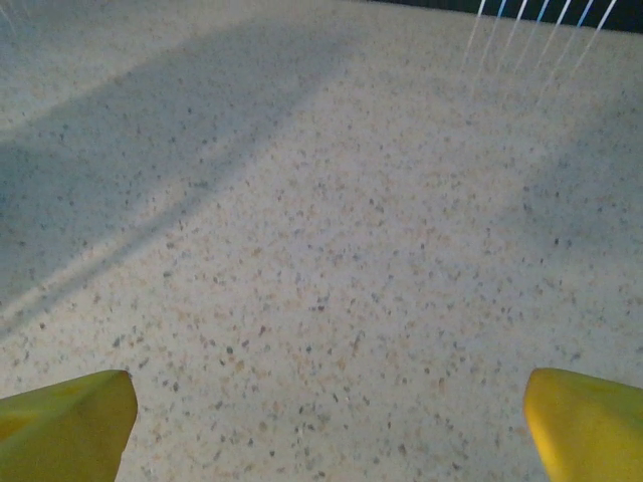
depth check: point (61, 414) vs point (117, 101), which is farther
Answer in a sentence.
I'd go with point (117, 101).
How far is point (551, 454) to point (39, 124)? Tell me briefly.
~12.3in
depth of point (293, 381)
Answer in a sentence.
That's 6.2in.
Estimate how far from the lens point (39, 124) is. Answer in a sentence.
It's 9.9in away.
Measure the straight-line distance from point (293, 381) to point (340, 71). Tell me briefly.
About 9.5in apart.
